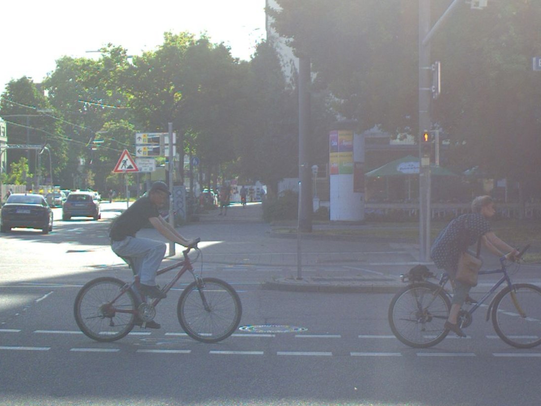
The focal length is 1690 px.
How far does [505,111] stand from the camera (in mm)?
46880

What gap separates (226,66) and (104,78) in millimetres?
6473

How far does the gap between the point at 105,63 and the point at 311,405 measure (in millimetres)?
67307

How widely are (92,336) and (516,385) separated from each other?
5.00 metres

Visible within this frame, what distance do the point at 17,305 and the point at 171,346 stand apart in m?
5.26

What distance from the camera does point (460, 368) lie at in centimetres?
1536

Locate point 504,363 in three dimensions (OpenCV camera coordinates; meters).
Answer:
(2.20, 1.49, 15.80)

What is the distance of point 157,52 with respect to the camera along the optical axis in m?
77.9

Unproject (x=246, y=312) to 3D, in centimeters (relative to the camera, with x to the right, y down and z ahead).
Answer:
(-31, 136, 2112)

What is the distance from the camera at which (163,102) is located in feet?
261

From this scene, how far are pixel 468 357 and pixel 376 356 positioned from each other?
2.93 ft

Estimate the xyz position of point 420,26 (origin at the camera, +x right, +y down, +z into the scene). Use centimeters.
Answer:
(407, -476, 4570)

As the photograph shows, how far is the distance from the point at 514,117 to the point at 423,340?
103 ft

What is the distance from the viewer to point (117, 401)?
41.9 feet

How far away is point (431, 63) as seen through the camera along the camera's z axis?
1873 inches

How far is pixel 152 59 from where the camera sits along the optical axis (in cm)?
7775

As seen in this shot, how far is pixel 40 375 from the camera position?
1433 cm

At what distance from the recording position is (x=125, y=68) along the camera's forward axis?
7841cm
